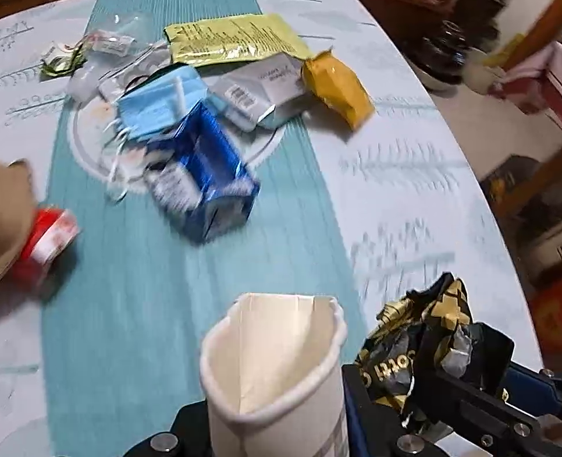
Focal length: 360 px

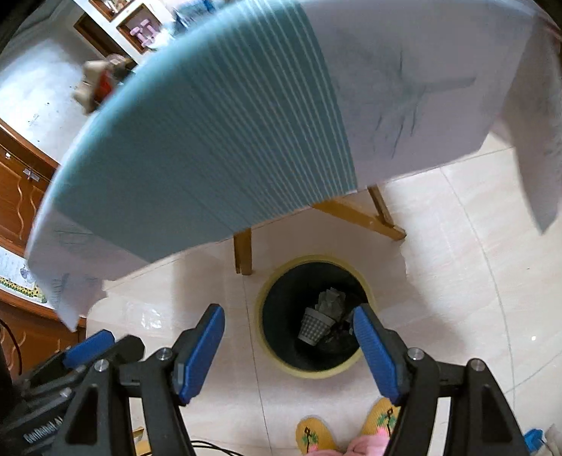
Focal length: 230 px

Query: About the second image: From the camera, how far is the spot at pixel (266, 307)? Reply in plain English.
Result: Relative to the camera, the spot at pixel (266, 307) sits at a depth of 46.0 cm.
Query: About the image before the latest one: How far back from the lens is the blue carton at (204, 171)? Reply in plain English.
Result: The blue carton at (204, 171) lies at roughly 26.0 cm from the camera.
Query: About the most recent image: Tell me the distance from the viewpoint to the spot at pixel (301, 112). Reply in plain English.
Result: The spot at pixel (301, 112) sits 10.6 cm from the camera.
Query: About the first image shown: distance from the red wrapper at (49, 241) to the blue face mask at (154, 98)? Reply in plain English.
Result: The straight-line distance between the red wrapper at (49, 241) and the blue face mask at (154, 98) is 15.2 cm.
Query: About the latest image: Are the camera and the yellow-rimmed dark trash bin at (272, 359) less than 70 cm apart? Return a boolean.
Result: True
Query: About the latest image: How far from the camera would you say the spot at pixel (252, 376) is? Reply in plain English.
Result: The distance from the camera to the spot at pixel (252, 376) comes out to 61.4 cm.
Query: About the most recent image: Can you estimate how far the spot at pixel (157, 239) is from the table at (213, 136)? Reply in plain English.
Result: Straight-line distance, the table at (213, 136) to the spot at pixel (157, 239): 11.9 cm.
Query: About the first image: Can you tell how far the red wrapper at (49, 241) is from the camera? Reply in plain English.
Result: From the lens, the red wrapper at (49, 241) is about 19.1 cm away.
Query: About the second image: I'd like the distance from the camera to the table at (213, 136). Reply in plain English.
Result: The camera is separated from the table at (213, 136) by 11.3 cm.
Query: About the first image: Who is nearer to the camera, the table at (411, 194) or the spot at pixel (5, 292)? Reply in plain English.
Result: Comparing how far the table at (411, 194) and the spot at pixel (5, 292) are from the camera, the nearer is the spot at pixel (5, 292).
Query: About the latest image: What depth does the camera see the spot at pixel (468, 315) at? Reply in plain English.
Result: From where the picture was taken, the spot at pixel (468, 315) is about 42.8 cm away.
